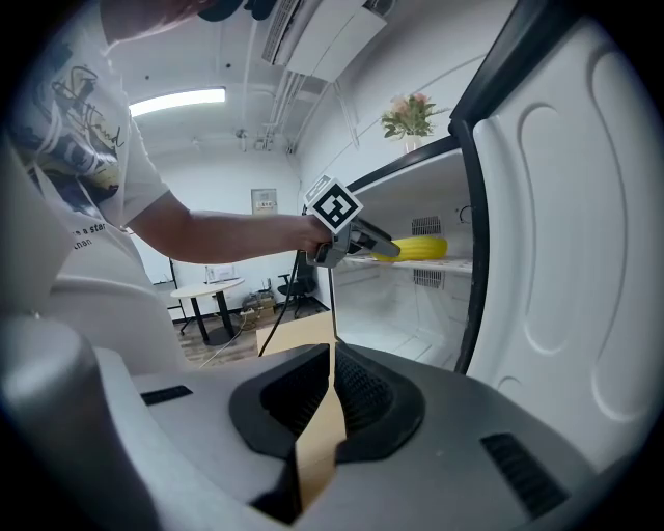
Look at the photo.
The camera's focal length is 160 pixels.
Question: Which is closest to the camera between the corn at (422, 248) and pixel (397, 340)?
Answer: corn at (422, 248)

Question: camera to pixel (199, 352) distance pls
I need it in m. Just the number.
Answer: 1.4

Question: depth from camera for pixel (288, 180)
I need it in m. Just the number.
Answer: 2.7

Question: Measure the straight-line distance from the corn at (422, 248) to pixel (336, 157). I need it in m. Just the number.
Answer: 1.9

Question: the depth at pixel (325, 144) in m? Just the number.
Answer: 1.8

